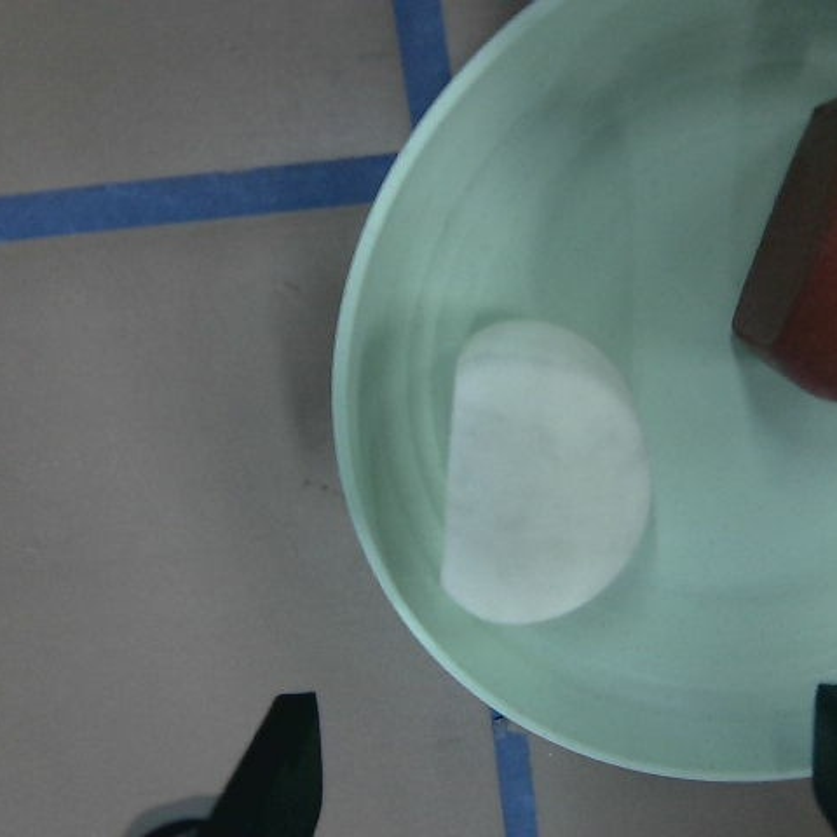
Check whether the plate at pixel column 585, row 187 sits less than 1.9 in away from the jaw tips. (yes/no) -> no
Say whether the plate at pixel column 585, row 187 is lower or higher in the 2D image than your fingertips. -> higher
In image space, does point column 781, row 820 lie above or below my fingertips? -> below
